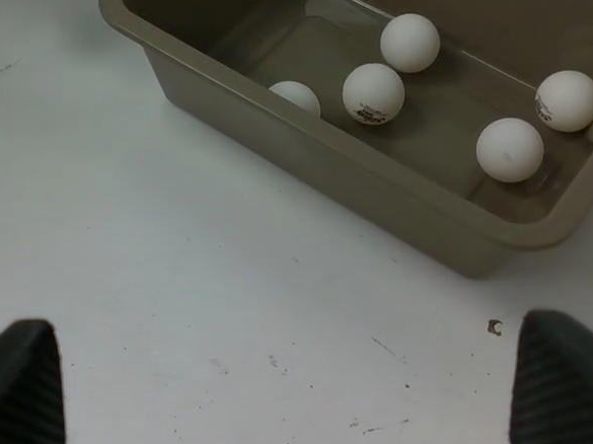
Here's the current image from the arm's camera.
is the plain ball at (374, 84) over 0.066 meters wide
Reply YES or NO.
NO
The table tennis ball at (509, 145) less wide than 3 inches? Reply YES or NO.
YES
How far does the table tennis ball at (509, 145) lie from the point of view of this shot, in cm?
about 55.2 centimeters
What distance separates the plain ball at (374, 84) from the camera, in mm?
about 586 millimeters
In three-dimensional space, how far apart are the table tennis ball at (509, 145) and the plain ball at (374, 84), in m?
about 0.092 meters
